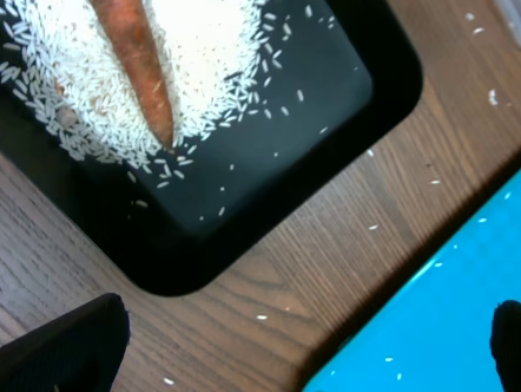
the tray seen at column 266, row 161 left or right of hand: left
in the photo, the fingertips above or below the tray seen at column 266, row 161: below
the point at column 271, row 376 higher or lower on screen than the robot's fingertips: lower
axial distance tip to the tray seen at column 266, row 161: 140 mm
